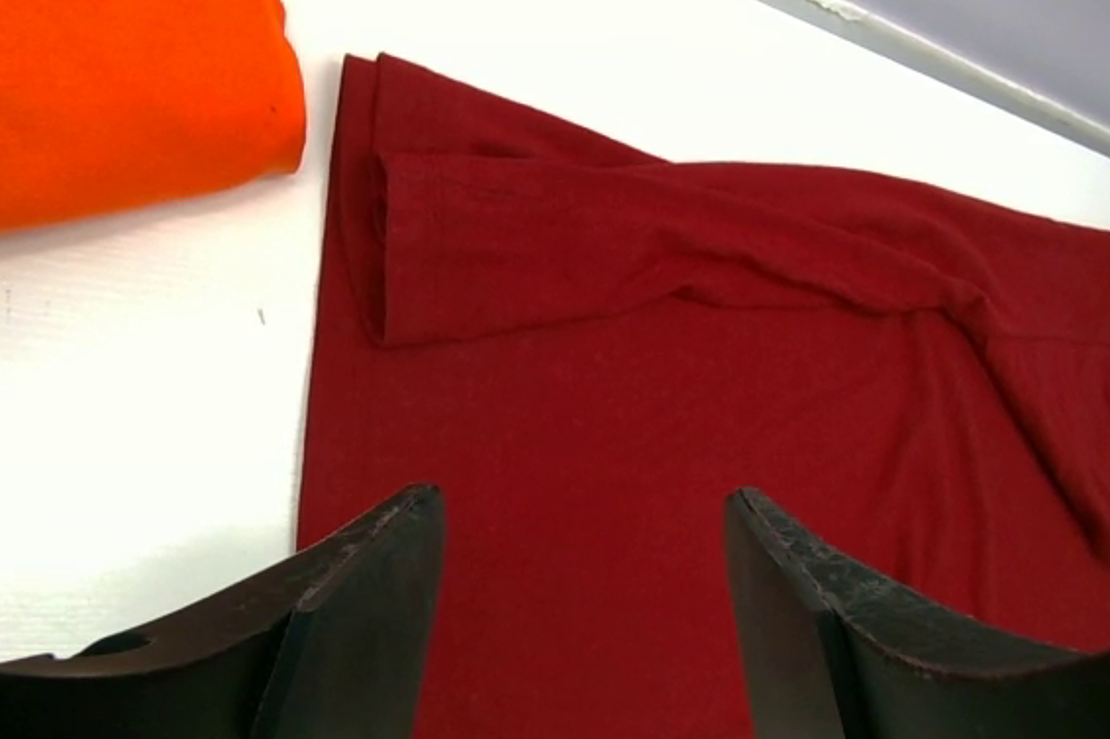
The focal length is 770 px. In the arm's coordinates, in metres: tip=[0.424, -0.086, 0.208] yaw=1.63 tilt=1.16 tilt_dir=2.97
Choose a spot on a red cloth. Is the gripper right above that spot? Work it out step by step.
Red cloth: pixel (581, 332)
Where the gripper would land: (381, 541)
Offset right in the picture ≈ 0.088 m
Offset up in the picture ≈ 0.102 m
Picture right, in the arm's axes = (cos(yaw), sin(yaw)) = (cos(1.63), sin(1.63)) = (-0.059, 0.998)
Picture up, in the arm's axes = (-sin(yaw), cos(yaw)) = (-0.998, -0.059)
Move = offset right · picture right + offset up · picture up = 0.088 · (-0.059, 0.998) + 0.102 · (-0.998, -0.059) = (-0.107, 0.082) m
Goal = tip + move = (0.424, -0.086) + (-0.107, 0.082) = (0.317, -0.004) m
Length of the move = √((-0.107)² + 0.082²) = 0.135 m
Lined up (within 0.02 m)? 0.135 ≥ 0.02, so no
